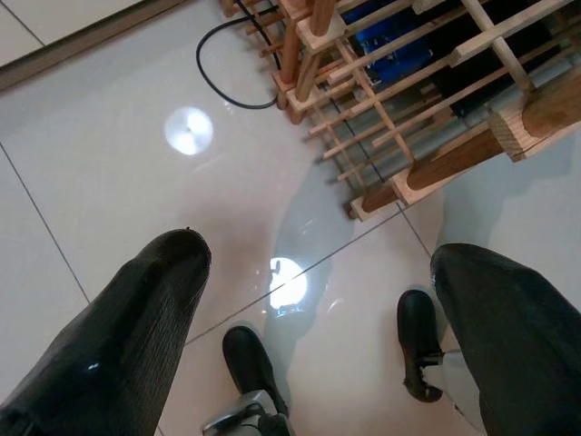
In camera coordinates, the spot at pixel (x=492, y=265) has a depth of 7.9 cm.
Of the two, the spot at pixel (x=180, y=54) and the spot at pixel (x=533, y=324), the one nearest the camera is the spot at pixel (x=533, y=324).
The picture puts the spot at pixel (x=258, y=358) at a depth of 62.5 cm.
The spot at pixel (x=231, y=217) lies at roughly 67.2 cm from the camera.
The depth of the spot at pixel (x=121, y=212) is 65.8 cm.
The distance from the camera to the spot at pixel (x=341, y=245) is 68.1 cm.
